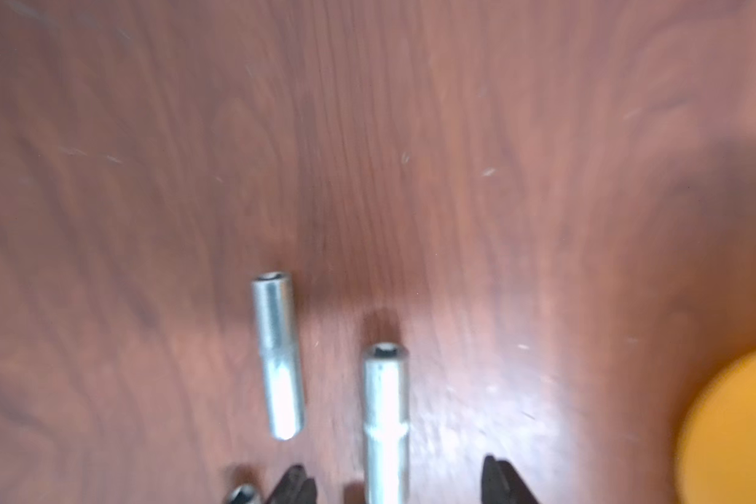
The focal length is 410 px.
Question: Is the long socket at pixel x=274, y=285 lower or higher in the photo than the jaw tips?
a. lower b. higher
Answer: b

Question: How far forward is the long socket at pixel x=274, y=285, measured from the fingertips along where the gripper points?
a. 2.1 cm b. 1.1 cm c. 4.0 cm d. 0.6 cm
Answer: c

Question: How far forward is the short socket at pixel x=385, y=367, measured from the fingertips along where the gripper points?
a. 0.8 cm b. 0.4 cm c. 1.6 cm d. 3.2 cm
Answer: d

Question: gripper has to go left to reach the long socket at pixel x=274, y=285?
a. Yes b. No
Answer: a

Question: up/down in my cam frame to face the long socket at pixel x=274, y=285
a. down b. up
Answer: b

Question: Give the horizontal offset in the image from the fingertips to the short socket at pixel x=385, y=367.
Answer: Left by 0.6 cm.

